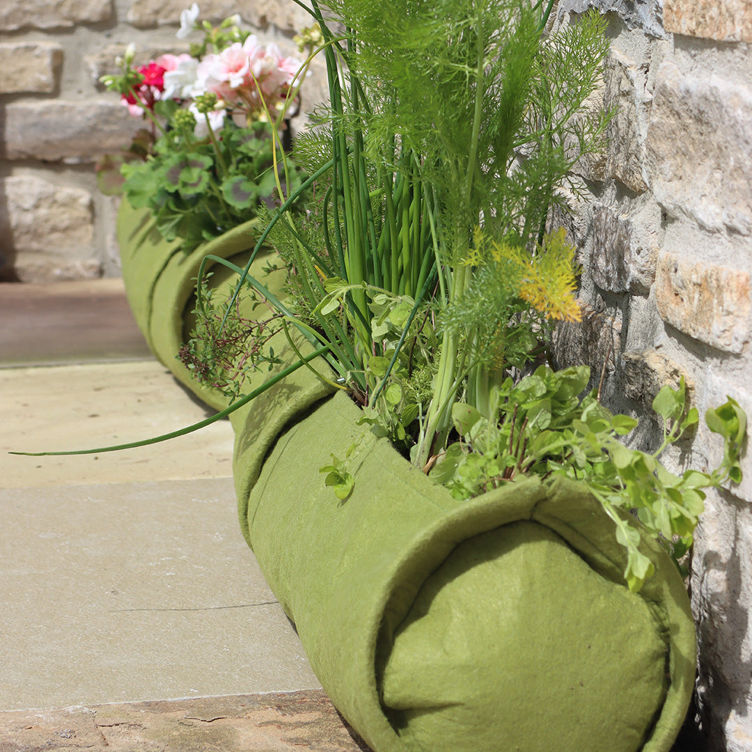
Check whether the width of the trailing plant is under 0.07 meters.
No

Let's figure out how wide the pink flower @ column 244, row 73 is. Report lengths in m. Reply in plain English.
That'd be about 0.11 meters.

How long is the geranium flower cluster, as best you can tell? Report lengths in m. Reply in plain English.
Around 0.24 meters, longest side.

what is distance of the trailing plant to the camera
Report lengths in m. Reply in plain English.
Approximately 0.83 meters.

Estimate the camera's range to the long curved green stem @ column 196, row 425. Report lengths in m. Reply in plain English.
I'd estimate 0.94 meters.

